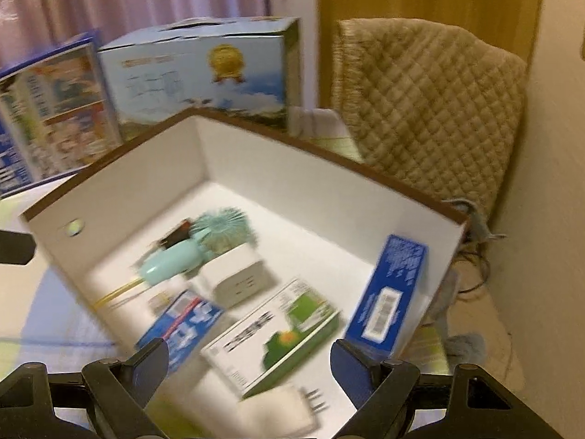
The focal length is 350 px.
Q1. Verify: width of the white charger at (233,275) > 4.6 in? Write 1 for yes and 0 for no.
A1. 0

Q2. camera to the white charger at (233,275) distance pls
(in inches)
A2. The camera is 12.4 in from the white charger at (233,275).

